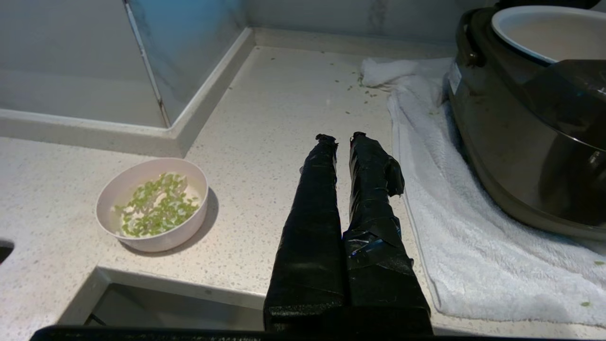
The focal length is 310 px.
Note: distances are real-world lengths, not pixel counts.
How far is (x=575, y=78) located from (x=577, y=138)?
49 millimetres

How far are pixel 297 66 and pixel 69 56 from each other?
404mm

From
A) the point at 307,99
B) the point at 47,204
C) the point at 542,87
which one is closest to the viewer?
the point at 542,87

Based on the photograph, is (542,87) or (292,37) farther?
(292,37)

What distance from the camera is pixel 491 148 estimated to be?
350mm

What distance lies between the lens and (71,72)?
382mm

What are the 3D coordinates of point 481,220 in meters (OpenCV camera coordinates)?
(0.211, 0.057, 0.368)

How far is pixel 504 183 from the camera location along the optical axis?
1.092 feet

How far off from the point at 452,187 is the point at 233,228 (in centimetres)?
28.7

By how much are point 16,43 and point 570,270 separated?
2.219ft

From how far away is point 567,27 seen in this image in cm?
45.0

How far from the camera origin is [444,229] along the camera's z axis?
14.44 inches

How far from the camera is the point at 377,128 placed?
0.516m

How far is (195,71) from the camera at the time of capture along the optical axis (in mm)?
478

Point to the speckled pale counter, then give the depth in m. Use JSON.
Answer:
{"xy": [264, 109], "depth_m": 0.542}

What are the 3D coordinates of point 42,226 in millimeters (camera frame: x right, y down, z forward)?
(-311, 62, 364)

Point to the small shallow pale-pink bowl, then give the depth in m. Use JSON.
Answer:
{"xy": [152, 210], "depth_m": 0.353}

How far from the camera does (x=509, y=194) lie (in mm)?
333

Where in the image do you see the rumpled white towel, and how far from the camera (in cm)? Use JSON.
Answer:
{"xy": [454, 246], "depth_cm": 35.3}

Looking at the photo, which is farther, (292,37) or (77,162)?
(292,37)
